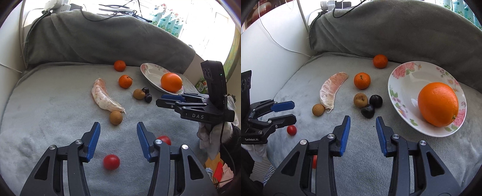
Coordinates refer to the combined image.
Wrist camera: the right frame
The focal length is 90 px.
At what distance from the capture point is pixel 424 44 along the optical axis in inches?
6.55

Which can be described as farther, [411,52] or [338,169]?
[411,52]

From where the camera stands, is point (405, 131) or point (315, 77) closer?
point (405, 131)

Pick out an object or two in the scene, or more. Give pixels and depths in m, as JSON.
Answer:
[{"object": "large round orange", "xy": [438, 104], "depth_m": 0.087}, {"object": "pale pink peeled pomelo segment", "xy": [331, 89], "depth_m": 0.211}, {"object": "grey plush sofa cushion", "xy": [369, 150], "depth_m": 0.121}, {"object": "white floral-rimmed ceramic plate", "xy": [401, 84], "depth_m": 0.172}]

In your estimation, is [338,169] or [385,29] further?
[385,29]

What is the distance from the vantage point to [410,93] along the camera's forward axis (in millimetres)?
168

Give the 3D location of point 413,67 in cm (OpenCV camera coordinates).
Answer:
(12.1, -6.5, 18.8)

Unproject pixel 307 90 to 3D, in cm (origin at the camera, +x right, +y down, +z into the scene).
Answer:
(-16.5, -1.4, 24.7)

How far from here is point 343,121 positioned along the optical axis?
103 mm

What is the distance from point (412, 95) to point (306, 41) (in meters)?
0.52

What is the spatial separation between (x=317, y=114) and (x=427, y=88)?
0.668ft

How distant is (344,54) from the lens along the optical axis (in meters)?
0.34

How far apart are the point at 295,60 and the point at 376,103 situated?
0.45 metres

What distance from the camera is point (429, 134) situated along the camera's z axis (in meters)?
0.09

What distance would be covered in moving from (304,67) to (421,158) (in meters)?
0.49

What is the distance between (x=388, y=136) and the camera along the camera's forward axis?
0.260 feet

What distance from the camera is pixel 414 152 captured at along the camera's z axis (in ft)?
0.20

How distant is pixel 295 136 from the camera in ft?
0.49
